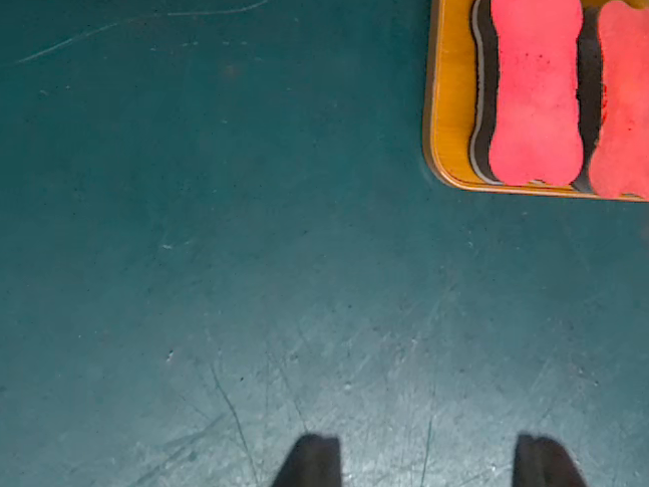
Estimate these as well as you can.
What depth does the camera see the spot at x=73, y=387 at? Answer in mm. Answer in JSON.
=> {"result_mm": 249}
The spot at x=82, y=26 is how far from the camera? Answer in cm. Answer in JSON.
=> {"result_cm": 23.4}
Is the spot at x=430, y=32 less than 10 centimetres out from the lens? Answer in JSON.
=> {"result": false}
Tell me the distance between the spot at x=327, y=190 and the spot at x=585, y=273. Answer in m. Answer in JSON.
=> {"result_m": 0.112}
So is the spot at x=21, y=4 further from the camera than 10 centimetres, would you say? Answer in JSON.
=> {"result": true}
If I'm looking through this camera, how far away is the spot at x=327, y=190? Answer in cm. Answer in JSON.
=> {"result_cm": 25.3}
